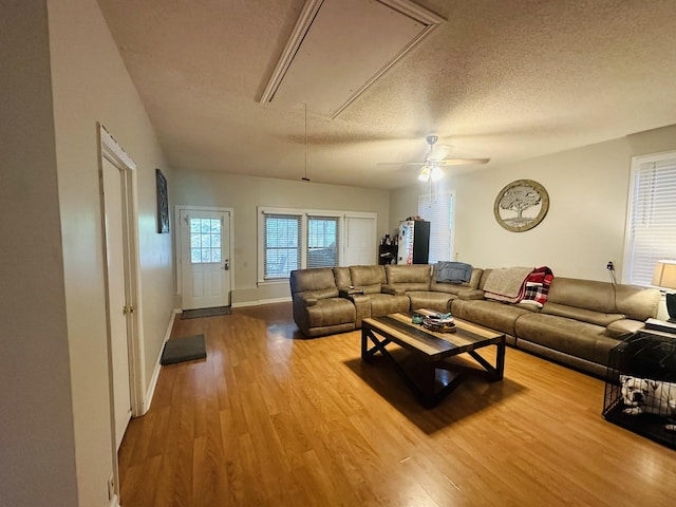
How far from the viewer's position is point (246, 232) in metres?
5.59

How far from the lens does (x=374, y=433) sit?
1.99 metres

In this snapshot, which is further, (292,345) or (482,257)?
(482,257)

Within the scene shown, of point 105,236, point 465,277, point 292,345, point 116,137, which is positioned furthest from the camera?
point 465,277

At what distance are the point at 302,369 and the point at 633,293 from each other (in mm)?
3767

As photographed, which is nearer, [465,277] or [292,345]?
[292,345]

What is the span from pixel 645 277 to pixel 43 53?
5.13 metres

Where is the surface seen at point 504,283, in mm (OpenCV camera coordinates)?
(2533, 458, 4145)

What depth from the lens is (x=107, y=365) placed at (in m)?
1.44

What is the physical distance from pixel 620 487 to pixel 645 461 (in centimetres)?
40

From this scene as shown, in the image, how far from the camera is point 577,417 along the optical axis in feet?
7.12

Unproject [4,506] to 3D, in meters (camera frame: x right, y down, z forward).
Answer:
(-1.10, 0.84, 0.90)

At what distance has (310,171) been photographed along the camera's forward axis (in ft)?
16.8

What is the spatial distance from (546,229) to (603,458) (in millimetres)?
3085

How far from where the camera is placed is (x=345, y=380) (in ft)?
8.93

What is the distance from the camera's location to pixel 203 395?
245cm

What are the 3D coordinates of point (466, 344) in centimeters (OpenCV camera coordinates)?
(115, 82, 243)

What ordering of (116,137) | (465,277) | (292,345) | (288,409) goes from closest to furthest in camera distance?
(116,137) → (288,409) → (292,345) → (465,277)

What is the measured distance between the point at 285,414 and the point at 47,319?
175 centimetres

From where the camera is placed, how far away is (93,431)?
1.18 m

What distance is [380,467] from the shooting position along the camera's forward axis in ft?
5.56

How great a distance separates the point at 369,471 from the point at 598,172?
14.2ft

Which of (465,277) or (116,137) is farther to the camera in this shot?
(465,277)
